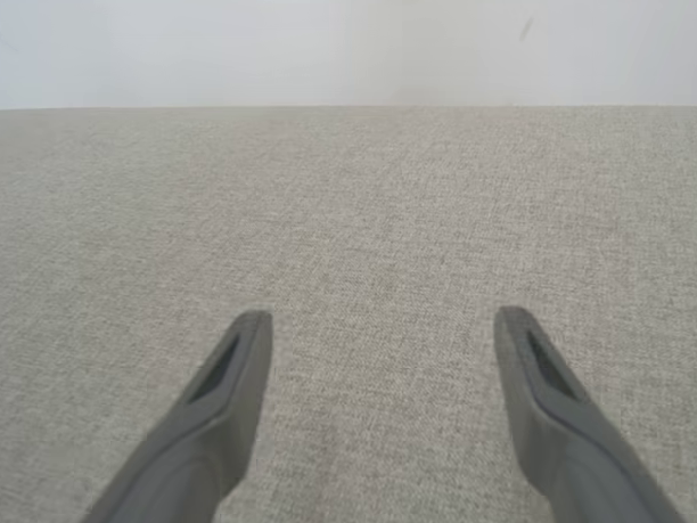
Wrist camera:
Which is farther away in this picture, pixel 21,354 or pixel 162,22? pixel 162,22
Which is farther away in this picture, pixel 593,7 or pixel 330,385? pixel 593,7
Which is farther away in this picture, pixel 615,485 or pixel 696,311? pixel 696,311
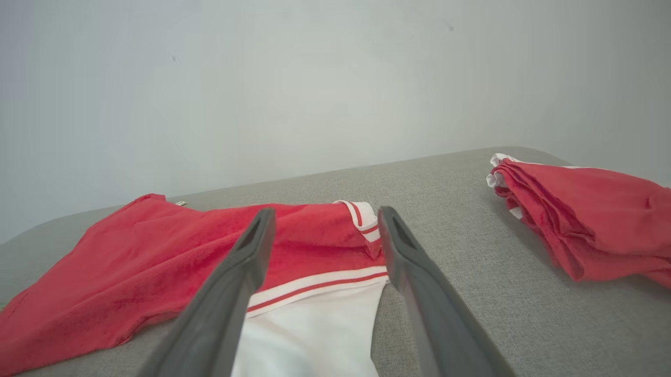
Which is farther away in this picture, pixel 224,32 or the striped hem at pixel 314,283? pixel 224,32
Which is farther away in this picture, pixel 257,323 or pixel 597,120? pixel 597,120
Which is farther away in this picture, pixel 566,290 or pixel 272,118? pixel 272,118
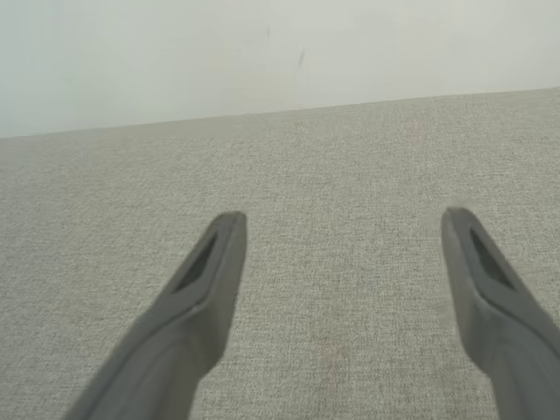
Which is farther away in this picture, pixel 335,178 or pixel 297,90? pixel 297,90
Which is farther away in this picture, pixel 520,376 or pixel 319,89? pixel 319,89
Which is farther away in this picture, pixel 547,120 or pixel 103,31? pixel 103,31
